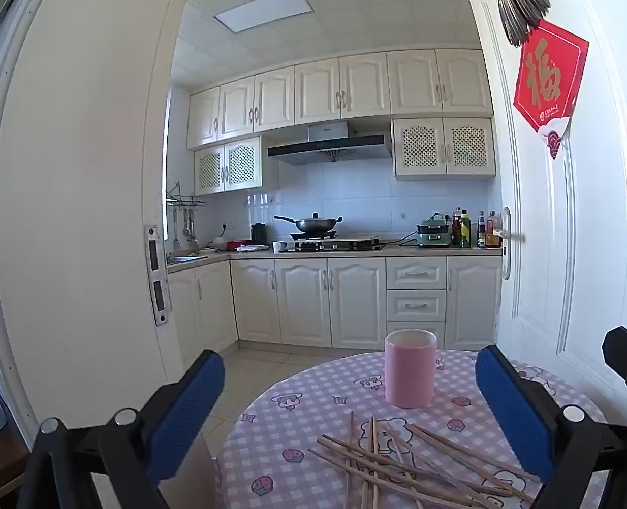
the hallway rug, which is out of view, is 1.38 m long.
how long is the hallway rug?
the hallway rug is 1.38 m long.
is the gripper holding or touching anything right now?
no, the gripper's jaws are open and not holding anything.
Which is the more faraway one, the pink cylindrical cup at 410,375 or the white door at 567,233?
The white door.
Where along the depth axis is pixel 363,156, counting from the camera in m?
Roughly 2.37 metres.
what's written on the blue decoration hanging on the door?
it's red, not blue, with a gold 福
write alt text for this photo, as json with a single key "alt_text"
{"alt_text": "an open robot gripper in front of a round table with a checkered cloth, a pink cup and a pile of thin sticks, with a kitchen of cream cabinets behind"}
